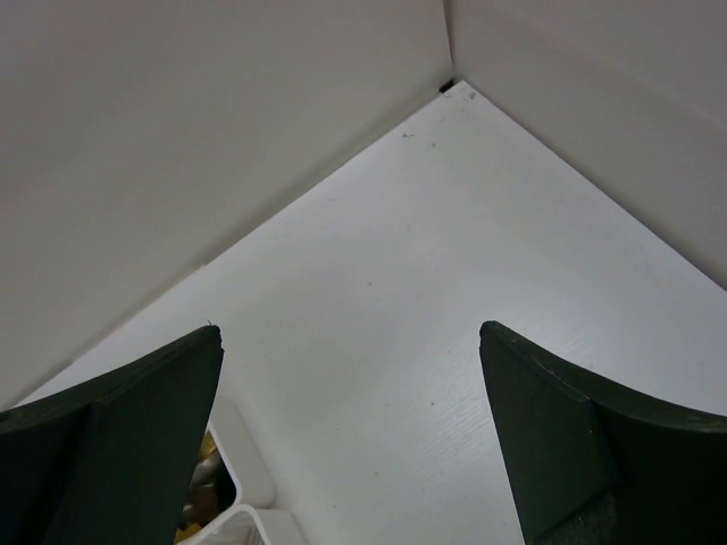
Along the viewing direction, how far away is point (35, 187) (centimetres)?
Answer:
The camera is 41.7 cm from point (35, 187).
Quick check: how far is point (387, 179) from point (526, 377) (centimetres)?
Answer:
Somewhere around 48.9 cm.
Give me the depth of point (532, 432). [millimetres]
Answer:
The camera is 102 mm from point (532, 432).
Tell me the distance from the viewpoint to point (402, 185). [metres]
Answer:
That's 0.561 m.
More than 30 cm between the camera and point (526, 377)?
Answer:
nope
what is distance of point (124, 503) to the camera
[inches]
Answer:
Close to 3.5 in.
